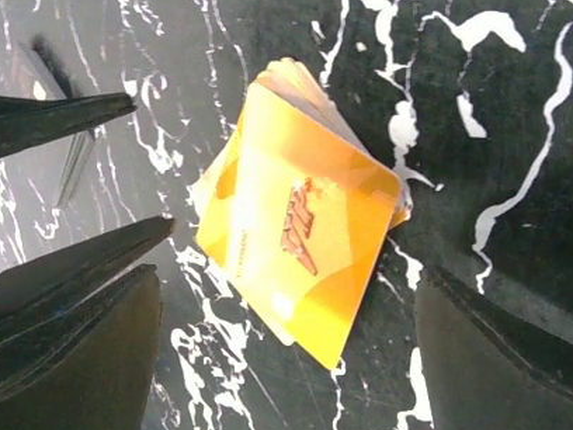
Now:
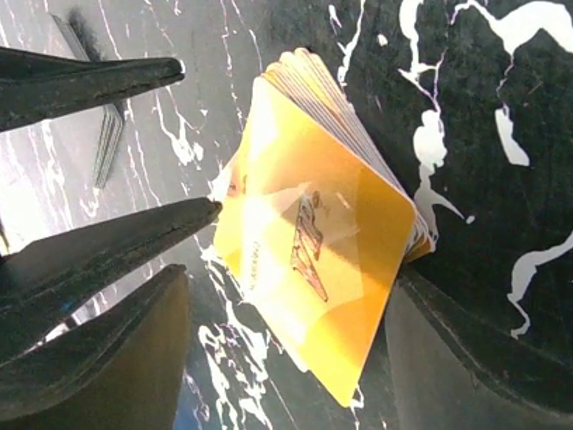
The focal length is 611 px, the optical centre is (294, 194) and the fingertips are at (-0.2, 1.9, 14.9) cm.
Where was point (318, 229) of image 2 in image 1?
[309, 211]
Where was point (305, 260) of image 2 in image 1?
[295, 240]
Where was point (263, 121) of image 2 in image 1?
[256, 122]
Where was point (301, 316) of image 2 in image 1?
[289, 293]
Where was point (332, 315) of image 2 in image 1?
[321, 285]
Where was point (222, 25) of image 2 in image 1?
[207, 43]
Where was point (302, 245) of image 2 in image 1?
[293, 227]
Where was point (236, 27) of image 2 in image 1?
[222, 43]
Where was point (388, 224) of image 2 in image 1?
[377, 197]
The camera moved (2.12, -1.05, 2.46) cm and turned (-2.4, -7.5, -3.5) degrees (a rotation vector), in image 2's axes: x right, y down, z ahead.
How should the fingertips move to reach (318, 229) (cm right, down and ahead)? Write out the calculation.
In image 1: (309, 211)
Lens distortion: small
With the camera's turn undone = (309, 211) rotated by (2.4, 7.5, 3.5) degrees = (389, 189)
Shift in x = 389 - 318 = 71 px
Pixels from centre = 389 - 294 = 95 px
Depth = (focal length × move right - pixels from centre × move ahead) / shift = (611 × 2.12 - 95 × 2.46) / 71 = (1295.32 - 233.7) / 71 = 1061.62 / 71 = 15.0 cm
Right of the camera = (x - centre x) × depth / focal length = (318 - 294) × 15.0 / 611 = 0.6 cm
Down from the camera = (y - centre y) × depth / focal length = (229 - 194) × 15.0 / 611 = 0.9 cm
Offset = (right, down, depth) - fingertips = (0.6, 0.9, 15.0) - (-0.2, 1.9, 14.9) = (0.8, -1.0, 0.1) cm
Between the fingers? maybe
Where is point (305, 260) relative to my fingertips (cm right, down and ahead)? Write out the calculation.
In image 1: (295, 240)
Lens distortion: small
With the camera's turn undone = (295, 240) rotated by (2.4, 7.5, 3.5) degrees = (373, 217)
Shift in x = 373 - 305 = 68 px
Pixels from centre = 373 - 294 = 79 px
Depth = (focal length × move right - pixels from centre × move ahead) / shift = (611 × 2.12 - 79 × 2.46) / 68 = (1295.32 - 194.34) / 68 = 1100.98 / 68 = 16.2 cm
Right of the camera = (x - centre x) × depth / focal length = (305 - 294) × 16.2 / 611 = 0.3 cm
Down from the camera = (y - centre y) × depth / focal length = (260 - 194) × 16.2 / 611 = 1.7 cm
Offset = (right, down, depth) - fingertips = (0.3, 1.7, 16.2) - (-0.2, 1.9, 14.9) = (0.5, -0.2, 1.3) cm
Between the fingers? maybe
